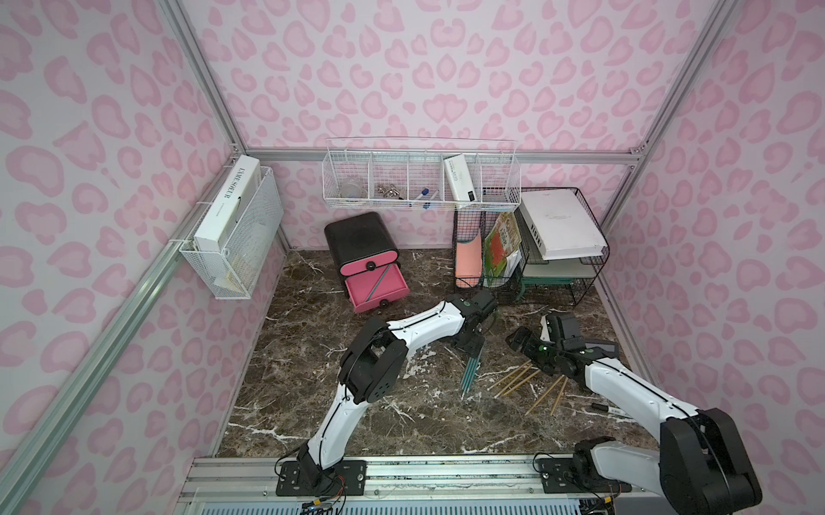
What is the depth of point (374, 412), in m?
0.85
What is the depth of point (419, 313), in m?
0.64
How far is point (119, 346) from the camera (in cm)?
55.9
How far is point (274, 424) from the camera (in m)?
0.83
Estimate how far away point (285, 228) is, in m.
1.22
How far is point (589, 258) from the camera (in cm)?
94.5
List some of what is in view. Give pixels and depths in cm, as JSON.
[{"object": "green red booklet", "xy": [503, 245], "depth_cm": 103.4}, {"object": "white side wire basket", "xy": [233, 272], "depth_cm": 73.8}, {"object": "white box in basket", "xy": [461, 183], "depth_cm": 93.5}, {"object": "white paper stack", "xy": [564, 228], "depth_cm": 93.7}, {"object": "black wire paper tray", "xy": [581, 272], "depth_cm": 92.3}, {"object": "pink folder", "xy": [468, 257], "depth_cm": 115.0}]
